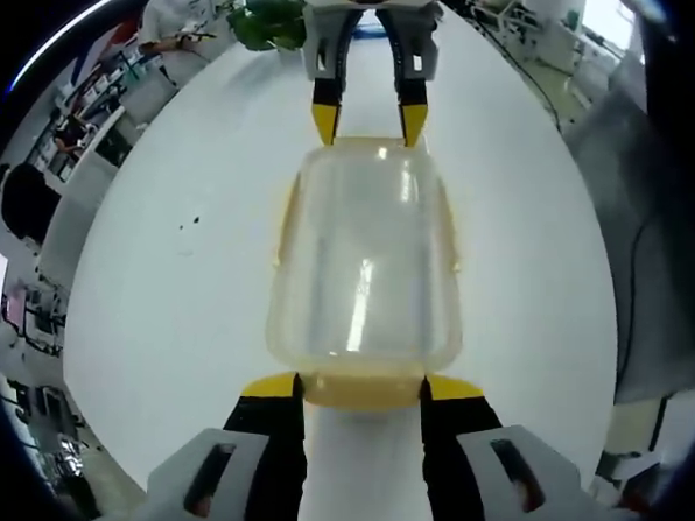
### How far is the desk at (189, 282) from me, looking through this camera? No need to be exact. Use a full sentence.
The distance between the lens and the desk at (189, 282) is 11 inches.

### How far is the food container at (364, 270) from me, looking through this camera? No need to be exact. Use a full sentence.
The distance between the lens and the food container at (364, 270) is 8 inches.

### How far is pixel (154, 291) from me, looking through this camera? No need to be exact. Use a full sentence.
The distance between the lens and pixel (154, 291) is 11 inches.

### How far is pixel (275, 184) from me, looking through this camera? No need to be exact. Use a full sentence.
The distance between the lens and pixel (275, 184) is 12 inches.

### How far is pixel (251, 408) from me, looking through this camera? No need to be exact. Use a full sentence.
The distance between the lens and pixel (251, 408) is 3 inches.

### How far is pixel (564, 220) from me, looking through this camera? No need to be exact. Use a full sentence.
The distance between the lens and pixel (564, 220) is 9 inches.

